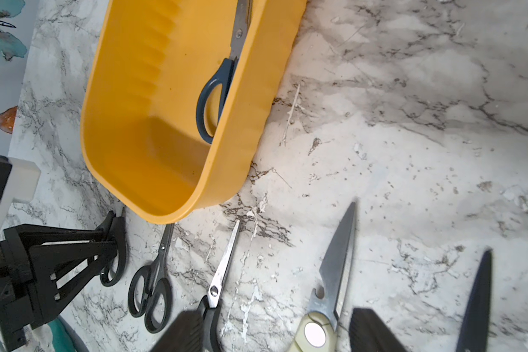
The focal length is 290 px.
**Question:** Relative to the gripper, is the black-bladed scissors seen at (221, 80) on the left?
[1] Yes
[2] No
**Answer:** 1

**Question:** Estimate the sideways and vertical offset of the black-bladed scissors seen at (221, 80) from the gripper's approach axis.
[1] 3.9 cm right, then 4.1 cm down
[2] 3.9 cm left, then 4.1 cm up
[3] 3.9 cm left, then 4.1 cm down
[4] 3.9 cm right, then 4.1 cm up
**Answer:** 2

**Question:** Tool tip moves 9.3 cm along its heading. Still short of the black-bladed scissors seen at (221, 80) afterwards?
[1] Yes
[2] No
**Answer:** 1

